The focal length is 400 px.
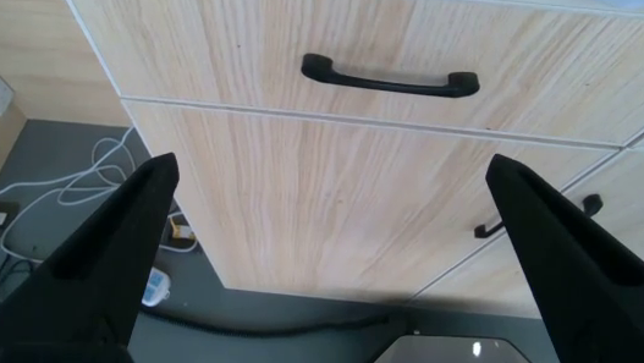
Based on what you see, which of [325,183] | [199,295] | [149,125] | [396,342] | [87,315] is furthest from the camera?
[199,295]

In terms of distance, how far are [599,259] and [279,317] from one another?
95.1cm

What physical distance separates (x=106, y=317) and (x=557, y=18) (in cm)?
29.8

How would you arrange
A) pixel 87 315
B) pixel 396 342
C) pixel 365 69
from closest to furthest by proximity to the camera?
pixel 87 315
pixel 365 69
pixel 396 342

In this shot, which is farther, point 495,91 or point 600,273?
point 495,91

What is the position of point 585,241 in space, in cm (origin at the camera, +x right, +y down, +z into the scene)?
(6.0, 1.4, 9.5)

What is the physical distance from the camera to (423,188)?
0.473 metres

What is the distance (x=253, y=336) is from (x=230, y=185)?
593 mm

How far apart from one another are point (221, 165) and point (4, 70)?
836 millimetres

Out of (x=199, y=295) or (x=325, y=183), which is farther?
(x=199, y=295)

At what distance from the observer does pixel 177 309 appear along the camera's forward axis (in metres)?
0.953

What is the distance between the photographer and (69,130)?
108.2 centimetres

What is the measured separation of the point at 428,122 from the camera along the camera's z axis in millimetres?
364

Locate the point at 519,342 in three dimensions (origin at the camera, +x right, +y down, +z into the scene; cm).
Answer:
(47.1, 38.6, 99.3)

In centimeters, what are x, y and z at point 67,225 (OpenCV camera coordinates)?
(-63.7, 11.0, 98.6)

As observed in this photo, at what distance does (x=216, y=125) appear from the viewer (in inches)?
14.88

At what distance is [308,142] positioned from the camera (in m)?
0.398

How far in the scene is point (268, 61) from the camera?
301 millimetres

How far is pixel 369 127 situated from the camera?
372 mm

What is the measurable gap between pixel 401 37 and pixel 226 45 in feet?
0.402

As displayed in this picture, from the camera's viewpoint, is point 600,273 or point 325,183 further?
point 325,183

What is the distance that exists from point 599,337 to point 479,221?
488 millimetres

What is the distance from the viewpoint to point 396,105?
1.128 feet
